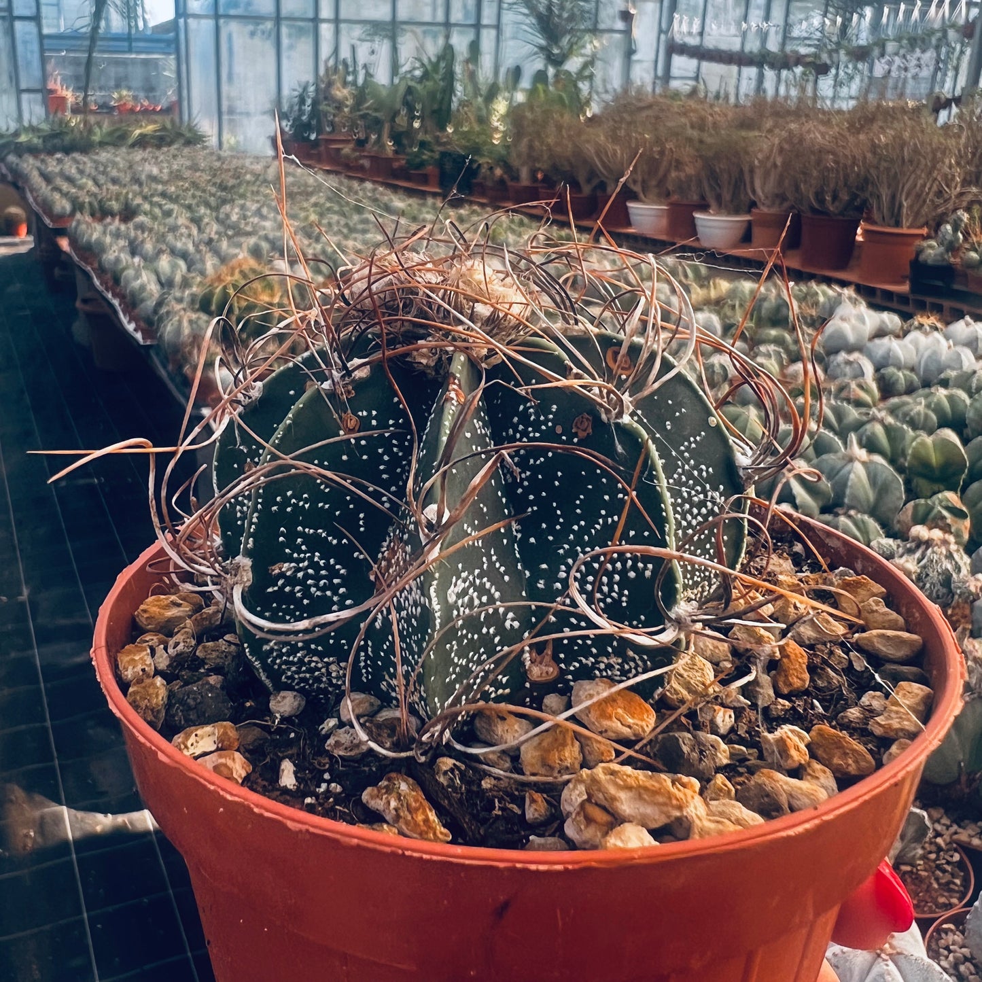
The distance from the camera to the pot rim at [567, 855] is 259 millimeters.
